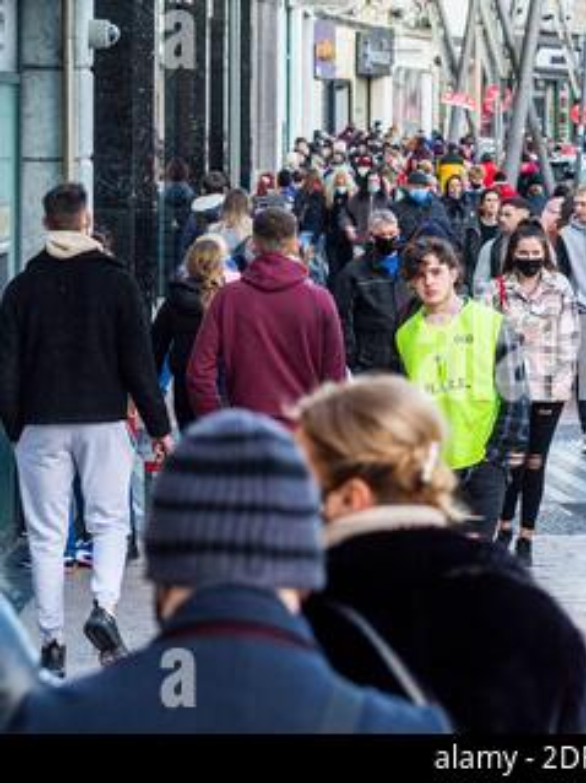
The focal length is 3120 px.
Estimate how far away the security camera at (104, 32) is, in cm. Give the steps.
Endpoints: (88, 34), (121, 34)
True size ~ 16.9 cm
Apparent size = 121 - 88 = 33 px
Distance = focal length * true size / apparent size = 3120 * 16.9 / 33 = 1597.8 cm
